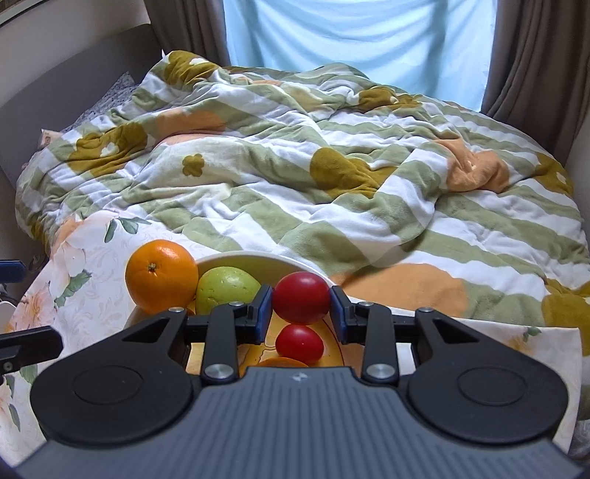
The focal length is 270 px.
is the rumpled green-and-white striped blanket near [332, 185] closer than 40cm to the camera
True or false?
False.

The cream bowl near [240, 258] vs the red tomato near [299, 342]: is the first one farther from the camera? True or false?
True.

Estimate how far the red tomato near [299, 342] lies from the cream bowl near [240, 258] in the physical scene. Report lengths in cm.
8.6cm.

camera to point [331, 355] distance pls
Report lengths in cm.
19.1cm.

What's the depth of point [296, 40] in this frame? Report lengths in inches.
44.6in.

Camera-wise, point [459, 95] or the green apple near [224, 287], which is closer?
The green apple near [224, 287].

